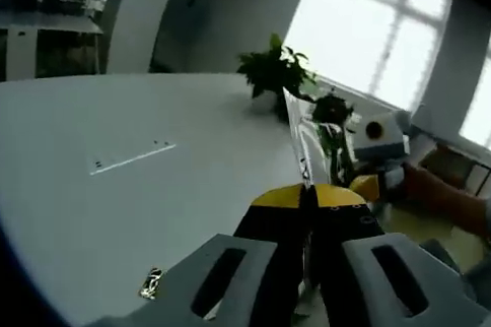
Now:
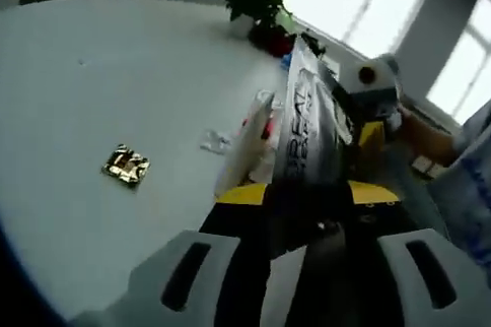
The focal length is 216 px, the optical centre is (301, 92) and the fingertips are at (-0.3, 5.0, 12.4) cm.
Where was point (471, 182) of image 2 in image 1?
out of view
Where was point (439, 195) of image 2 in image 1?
[478, 283]
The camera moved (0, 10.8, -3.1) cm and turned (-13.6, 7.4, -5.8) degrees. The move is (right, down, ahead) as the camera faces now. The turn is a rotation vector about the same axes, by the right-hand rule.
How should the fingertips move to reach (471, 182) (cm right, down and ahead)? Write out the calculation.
Same point in image 1: out of view, so can't triangulate
Depth by eye ≈ 20.5 cm
Right of the camera ≈ 23.1 cm
Down from the camera ≈ 12.2 cm
From the fingertips = (right, down, depth) − fingertips = (23.1, 12.2, 20.5) − (-0.3, 5.0, 12.4) = (23.4, 7.2, 8.1) cm
Between the fingers? no
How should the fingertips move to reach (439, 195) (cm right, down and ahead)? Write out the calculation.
Same point in image 1: (478, 283)
Lens distortion: too large to triangulate
Depth by eye ≈ 24.2 cm
Right of the camera ≈ 20.4 cm
Down from the camera ≈ 15.1 cm
From the fingertips = (right, down, depth) − fingertips = (20.4, 15.1, 24.2) − (-0.3, 5.0, 12.4) = (20.7, 10.1, 11.8) cm
Between the fingers? no
